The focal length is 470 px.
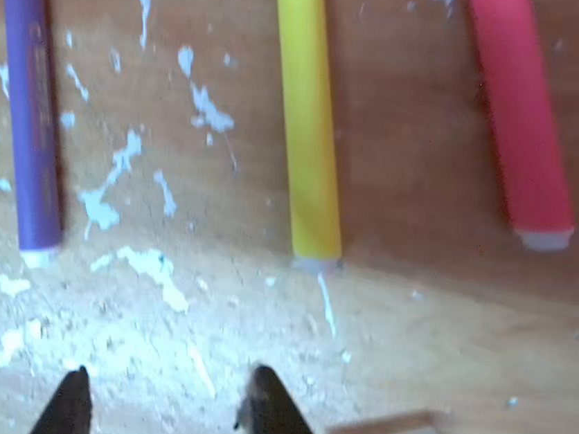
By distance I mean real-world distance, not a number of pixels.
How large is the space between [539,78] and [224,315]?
0.12m

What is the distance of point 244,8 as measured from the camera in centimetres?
16.0

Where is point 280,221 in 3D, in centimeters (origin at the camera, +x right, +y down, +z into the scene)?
(-0.5, 0.1, 17.3)

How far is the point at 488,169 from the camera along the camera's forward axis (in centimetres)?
17.5

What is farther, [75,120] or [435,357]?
[435,357]

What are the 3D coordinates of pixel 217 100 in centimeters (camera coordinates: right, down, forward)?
(-2.7, -4.0, 16.5)

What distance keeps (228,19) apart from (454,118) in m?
0.08

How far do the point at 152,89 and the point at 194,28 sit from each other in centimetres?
2.6

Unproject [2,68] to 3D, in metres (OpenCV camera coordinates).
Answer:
(-0.112, -0.053, 0.157)

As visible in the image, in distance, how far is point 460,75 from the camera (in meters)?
0.17

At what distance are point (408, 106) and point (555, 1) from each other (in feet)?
0.18

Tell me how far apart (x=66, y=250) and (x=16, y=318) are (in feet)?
0.11

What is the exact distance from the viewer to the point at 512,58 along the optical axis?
6.19 inches

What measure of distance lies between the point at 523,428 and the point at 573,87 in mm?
105

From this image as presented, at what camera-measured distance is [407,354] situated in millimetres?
183

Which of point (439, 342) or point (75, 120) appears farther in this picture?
point (439, 342)

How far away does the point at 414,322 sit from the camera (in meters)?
0.18

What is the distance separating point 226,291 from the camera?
0.578ft

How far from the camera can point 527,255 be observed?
18.0cm

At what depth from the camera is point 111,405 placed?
18.1cm
